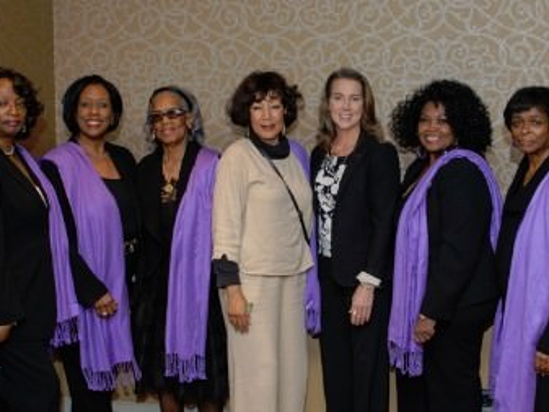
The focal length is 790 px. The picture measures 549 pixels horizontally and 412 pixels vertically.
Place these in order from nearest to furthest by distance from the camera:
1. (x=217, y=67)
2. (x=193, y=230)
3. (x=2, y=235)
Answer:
1. (x=2, y=235)
2. (x=193, y=230)
3. (x=217, y=67)

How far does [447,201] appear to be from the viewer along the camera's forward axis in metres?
2.53

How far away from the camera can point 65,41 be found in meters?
3.55

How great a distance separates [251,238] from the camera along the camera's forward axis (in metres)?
2.59

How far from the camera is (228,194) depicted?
102 inches

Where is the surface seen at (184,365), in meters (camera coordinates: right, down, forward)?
(-0.33, 0.58, 2.88)

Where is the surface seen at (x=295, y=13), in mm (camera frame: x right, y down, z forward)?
(87, -795, 3276)

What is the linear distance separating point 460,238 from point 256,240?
0.65m

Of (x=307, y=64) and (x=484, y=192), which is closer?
(x=484, y=192)

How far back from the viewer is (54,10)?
3.56 metres

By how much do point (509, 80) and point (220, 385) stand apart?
162cm

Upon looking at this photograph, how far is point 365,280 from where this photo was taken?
2606 millimetres

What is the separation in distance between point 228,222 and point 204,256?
303mm

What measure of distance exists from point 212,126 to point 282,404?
4.14 ft

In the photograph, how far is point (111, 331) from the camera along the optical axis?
113 inches

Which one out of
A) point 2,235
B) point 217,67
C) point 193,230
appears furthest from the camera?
point 217,67

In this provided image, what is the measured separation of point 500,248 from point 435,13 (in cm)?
107

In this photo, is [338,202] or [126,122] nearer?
[338,202]

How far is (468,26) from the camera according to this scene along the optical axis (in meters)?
3.12

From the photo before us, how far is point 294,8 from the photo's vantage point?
3.28 m

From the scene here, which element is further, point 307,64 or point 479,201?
point 307,64

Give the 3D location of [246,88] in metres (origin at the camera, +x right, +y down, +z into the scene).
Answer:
(-0.09, -0.39, 2.66)

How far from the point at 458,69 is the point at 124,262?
4.92 ft
